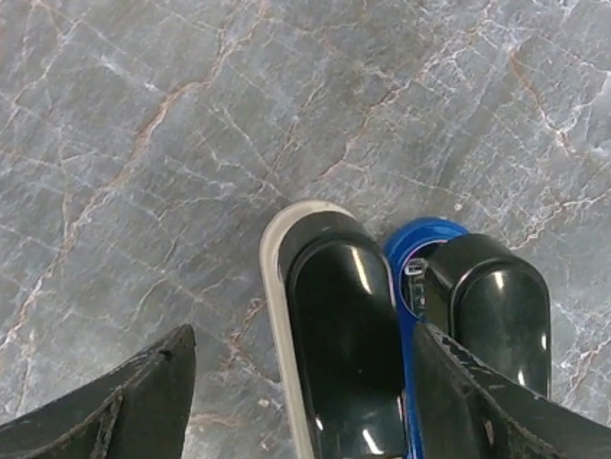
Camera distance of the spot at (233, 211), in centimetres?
19.4 cm
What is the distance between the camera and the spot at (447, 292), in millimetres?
144 mm
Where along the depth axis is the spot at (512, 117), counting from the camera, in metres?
0.203 m
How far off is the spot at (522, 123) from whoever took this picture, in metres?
0.203 m
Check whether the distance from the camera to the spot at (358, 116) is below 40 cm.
yes
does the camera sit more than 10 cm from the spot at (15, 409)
yes
